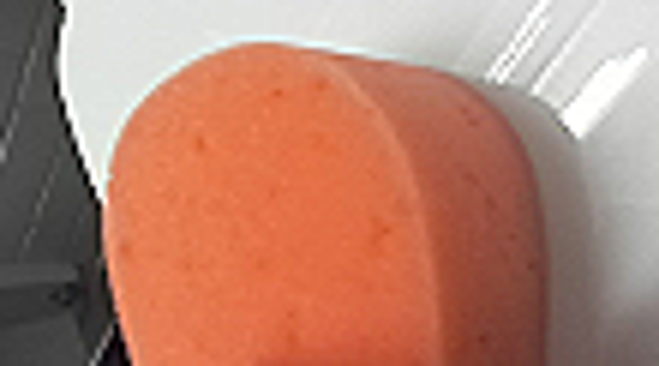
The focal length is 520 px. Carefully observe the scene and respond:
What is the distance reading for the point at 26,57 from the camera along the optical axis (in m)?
0.645

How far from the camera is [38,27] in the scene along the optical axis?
2.063 ft

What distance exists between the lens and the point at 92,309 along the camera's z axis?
1.108 m

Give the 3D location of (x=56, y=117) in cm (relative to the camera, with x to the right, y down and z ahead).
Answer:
(-39.2, -9.5, 73.4)

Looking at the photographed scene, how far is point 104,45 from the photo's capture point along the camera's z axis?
0.942 feet

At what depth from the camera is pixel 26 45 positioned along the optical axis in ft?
2.079

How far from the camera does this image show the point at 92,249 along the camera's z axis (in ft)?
3.222

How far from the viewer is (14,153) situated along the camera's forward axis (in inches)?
28.53

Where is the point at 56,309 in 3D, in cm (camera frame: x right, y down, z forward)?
(-51.4, 23.7, 97.0)

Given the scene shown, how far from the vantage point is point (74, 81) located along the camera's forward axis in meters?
0.306

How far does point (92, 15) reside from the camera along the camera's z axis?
29.4 centimetres
